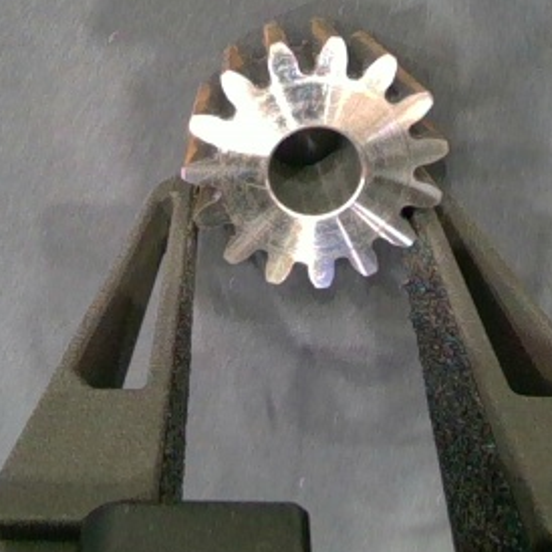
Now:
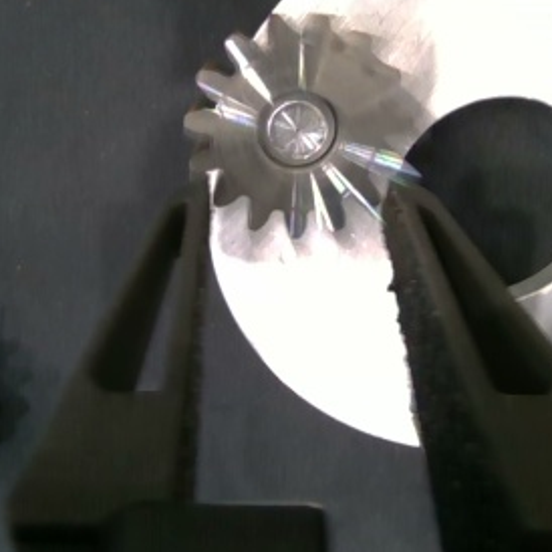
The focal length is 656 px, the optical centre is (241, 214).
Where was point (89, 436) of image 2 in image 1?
on the gripper
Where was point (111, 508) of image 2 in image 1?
on the gripper
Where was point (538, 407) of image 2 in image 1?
on the gripper
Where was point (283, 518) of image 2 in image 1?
on the gripper
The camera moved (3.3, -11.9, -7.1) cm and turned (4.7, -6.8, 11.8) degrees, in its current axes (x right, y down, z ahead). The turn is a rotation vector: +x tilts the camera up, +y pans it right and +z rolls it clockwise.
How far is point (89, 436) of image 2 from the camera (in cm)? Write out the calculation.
In image 1: it moves with the camera, so can't triangulate
Depth by eye ≈ 7.4 cm
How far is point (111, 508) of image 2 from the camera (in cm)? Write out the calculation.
In image 1: it moves with the camera, so can't triangulate
Depth by eye ≈ 6.7 cm
